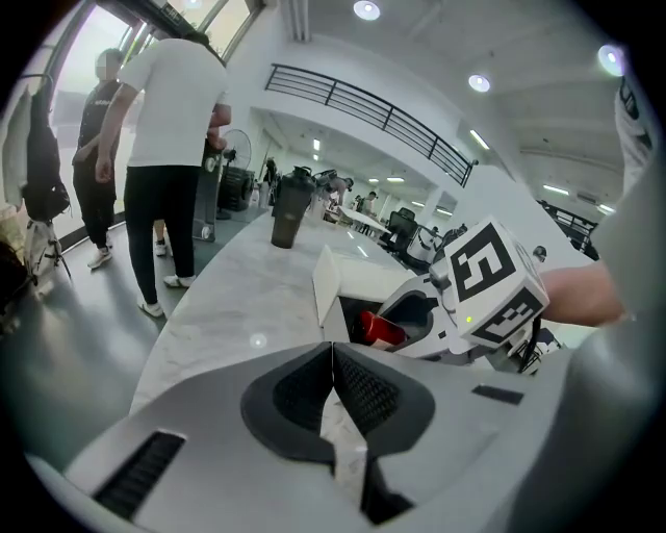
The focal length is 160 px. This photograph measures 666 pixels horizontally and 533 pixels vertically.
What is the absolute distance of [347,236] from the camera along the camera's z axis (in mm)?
842

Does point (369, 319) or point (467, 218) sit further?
point (467, 218)

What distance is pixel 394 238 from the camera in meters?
2.881

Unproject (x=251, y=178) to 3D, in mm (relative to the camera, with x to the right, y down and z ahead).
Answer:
(-1792, -1957, 3012)

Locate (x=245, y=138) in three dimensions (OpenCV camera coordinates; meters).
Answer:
(-1.423, -2.093, 1.964)

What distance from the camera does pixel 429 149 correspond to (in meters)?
3.403

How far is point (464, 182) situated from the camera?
3787 millimetres

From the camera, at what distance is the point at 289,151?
223.90 inches

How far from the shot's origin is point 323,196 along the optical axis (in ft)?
8.893

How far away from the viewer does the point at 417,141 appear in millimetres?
3305

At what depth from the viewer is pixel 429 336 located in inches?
5.56

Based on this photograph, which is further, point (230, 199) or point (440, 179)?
point (440, 179)

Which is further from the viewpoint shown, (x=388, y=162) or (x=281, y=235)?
(x=388, y=162)

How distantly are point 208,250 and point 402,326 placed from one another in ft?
6.385

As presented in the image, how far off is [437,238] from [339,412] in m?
4.716

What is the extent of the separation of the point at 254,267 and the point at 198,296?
127mm

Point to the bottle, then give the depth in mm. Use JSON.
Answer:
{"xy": [381, 328], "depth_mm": 182}

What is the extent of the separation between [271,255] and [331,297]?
21.8 cm
